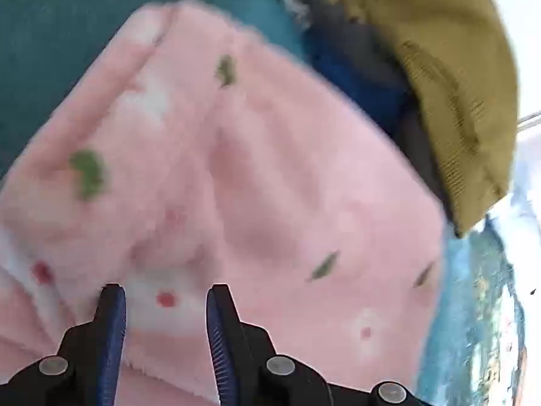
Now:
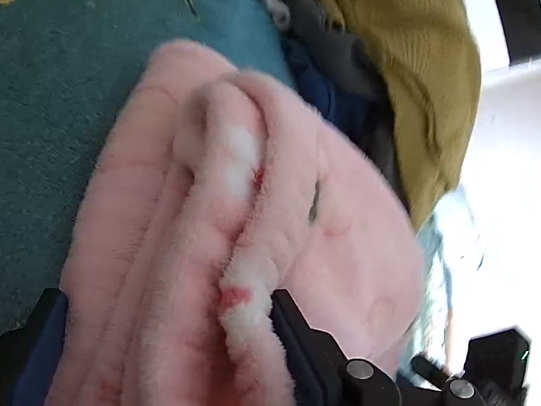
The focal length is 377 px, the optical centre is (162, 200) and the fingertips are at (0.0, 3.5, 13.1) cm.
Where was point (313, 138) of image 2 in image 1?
[223, 34]
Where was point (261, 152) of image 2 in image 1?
[162, 36]
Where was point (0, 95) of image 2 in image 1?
[35, 39]
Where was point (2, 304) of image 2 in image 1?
[6, 152]
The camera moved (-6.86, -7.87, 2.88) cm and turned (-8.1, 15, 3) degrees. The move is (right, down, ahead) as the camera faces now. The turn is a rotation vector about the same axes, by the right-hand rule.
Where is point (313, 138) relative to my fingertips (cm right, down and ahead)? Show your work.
Same point in image 1: (223, 34)
Lens distortion: significant, but it mostly cancels in the depth
Without the rotation = (223, 34) rotated by (8.1, -15, -3) degrees = (113, -34)
Disparity in x = 113 - 313 = -200 px
Pixels from centre = 113 - 162 = -49 px
Depth = (focal length * move right - pixels from centre * move ahead) / disparity = (377 * (-6.86) - (-49) * 2.88) / (-200) = (-2586.22 - (-141.12)) / (-200) = -2445.1 / (-200) = 12.2 cm
Right of the camera ≈ 5.2 cm
Down from the camera ≈ -2.1 cm
Offset = (right, down, depth) - fingertips = (5.2, -2.1, 12.2) - (0.0, 3.5, 13.1) = (5.2, -5.6, -0.9) cm
Between the fingers? no
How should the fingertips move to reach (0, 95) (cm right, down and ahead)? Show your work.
Same point in image 1: (35, 39)
Lens distortion: too large to triangulate
Estimated depth ≈ 13.5 cm
Right of the camera ≈ -6.4 cm
Down from the camera ≈ -4.1 cm
Offset = (right, down, depth) - fingertips = (-6.4, -4.1, 13.5) - (0.0, 3.5, 13.1) = (-6.4, -7.6, 0.4) cm
Between the fingers? no
